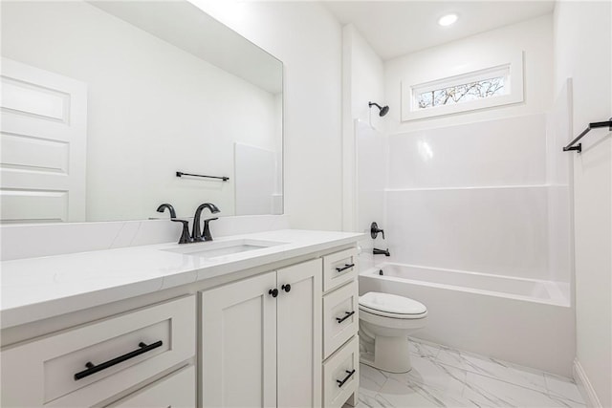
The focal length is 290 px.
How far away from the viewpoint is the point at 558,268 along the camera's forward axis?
2264mm

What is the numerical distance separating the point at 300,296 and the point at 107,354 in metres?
0.64

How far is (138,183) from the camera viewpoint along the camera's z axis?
3.71 ft

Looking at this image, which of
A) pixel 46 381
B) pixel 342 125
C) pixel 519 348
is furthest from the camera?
pixel 342 125

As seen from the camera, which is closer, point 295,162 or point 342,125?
point 295,162

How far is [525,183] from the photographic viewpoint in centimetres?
251

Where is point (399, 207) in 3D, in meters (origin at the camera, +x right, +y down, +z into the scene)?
(0.98, 0.04, 3.05)

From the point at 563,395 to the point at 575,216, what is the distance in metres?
1.02

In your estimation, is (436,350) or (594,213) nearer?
(594,213)

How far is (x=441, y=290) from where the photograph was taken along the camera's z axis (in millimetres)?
2186

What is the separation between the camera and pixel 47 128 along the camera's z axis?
904 millimetres

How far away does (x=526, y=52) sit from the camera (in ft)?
8.29

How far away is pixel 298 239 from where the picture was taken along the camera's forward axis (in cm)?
133

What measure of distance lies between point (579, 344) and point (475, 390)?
0.66m

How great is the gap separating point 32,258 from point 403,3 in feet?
8.93

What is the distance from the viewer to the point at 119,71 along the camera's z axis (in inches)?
42.7

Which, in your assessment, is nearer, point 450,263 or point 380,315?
point 380,315

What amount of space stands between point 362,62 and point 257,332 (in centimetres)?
259

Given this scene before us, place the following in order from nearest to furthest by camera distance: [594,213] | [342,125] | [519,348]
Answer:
[594,213] → [519,348] → [342,125]

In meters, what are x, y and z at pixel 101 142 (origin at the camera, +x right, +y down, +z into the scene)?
(-0.73, -0.22, 1.03)

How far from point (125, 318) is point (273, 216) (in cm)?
118

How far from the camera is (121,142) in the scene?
1.09 m

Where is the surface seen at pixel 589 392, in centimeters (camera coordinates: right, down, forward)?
(145, 96, 148)
